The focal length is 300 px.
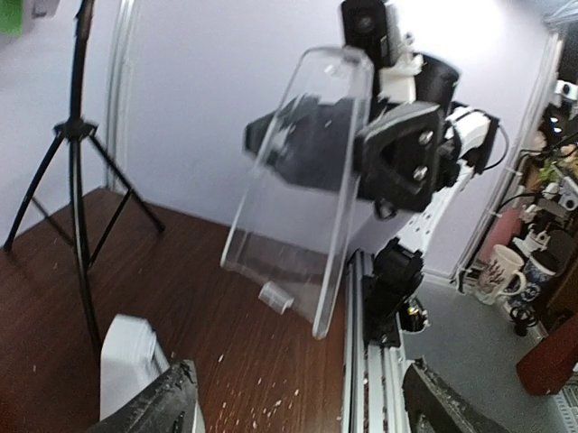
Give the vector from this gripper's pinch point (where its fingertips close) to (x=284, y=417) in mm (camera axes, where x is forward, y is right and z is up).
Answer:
(243, -17, -193)

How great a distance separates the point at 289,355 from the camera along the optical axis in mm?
430

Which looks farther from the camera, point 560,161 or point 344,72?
point 560,161

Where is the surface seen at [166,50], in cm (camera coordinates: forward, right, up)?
(61.5, -32.2, 42.9)

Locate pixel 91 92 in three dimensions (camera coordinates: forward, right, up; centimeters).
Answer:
(58.7, -51.3, 33.2)

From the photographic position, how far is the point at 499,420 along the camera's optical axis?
36.0 cm

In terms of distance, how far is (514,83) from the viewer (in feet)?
1.700

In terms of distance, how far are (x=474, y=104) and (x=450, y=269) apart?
1.398ft

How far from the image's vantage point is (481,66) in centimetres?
52.0

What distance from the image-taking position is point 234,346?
42.0cm

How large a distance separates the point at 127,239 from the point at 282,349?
39.0 cm

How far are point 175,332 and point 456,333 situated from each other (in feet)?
1.762

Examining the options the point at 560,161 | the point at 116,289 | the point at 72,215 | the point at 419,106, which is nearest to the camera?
the point at 419,106

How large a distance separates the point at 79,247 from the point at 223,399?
0.881 ft

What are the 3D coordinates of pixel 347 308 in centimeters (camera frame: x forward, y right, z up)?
(55.9, 9.4, -15.9)

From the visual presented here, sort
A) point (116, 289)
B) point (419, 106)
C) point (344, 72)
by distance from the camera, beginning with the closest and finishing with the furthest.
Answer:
point (344, 72), point (419, 106), point (116, 289)

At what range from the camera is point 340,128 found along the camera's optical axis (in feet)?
0.417

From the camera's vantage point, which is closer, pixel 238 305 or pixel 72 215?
pixel 72 215

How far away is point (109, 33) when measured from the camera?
1.833 ft

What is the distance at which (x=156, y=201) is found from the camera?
791 mm

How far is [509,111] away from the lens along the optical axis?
0.548m

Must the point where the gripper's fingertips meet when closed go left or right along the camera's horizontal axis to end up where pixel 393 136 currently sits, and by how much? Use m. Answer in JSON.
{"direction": "right", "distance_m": 0.044}

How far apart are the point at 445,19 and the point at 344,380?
718 mm

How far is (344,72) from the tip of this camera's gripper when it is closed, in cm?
12.8

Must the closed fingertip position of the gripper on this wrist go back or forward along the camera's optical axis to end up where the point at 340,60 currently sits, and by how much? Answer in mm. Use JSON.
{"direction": "forward", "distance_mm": 32}

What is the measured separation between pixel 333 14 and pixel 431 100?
1.520 ft

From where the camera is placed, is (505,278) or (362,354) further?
(505,278)
